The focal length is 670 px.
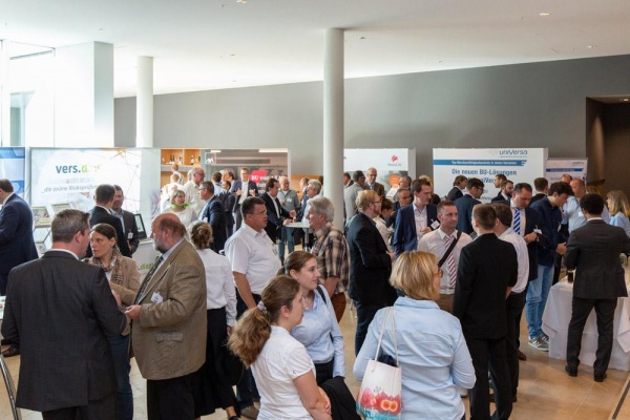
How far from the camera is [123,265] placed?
4078 mm

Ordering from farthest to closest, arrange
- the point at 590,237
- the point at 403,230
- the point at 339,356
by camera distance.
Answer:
1. the point at 403,230
2. the point at 590,237
3. the point at 339,356

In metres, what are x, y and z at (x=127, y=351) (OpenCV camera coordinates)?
(-1.14, 0.86, 4.08)

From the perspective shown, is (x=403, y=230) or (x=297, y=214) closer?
(x=403, y=230)

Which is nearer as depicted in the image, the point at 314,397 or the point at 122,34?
the point at 314,397

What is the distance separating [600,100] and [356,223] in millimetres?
10139

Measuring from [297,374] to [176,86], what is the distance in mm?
15374

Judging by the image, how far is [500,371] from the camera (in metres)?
4.21

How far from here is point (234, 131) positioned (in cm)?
1745

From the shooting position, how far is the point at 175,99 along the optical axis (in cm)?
1866

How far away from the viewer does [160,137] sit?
62.8 feet

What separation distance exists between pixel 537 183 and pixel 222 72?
855 cm

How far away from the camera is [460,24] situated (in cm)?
898

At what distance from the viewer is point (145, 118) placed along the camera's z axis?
1176 cm

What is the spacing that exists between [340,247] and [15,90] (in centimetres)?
748

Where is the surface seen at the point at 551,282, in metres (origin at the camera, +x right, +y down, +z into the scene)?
(2.41, 0.74, 6.82)

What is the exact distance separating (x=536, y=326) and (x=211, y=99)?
1298 centimetres

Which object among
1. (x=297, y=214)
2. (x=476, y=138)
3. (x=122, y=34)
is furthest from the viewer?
(x=476, y=138)

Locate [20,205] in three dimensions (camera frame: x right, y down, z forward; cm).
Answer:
(-270, -4, 614)

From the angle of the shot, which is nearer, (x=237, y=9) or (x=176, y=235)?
(x=176, y=235)

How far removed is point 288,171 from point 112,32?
645 cm

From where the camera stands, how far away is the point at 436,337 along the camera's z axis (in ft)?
8.70

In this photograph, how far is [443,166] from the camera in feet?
43.2
